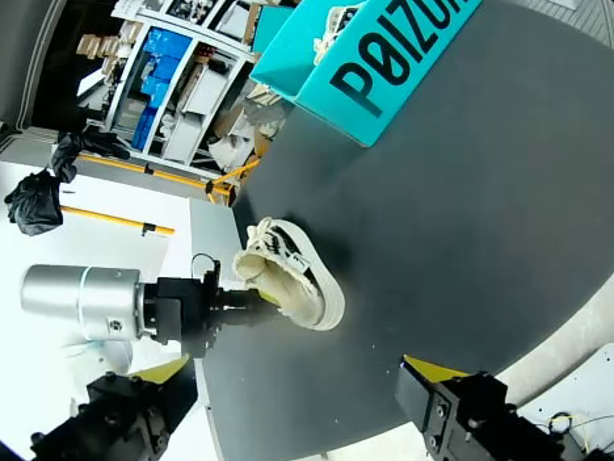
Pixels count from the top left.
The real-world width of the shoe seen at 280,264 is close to 4.2 inches.
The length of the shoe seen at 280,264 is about 7.3 inches.
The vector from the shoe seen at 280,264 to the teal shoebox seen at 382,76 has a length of 12.3 inches.
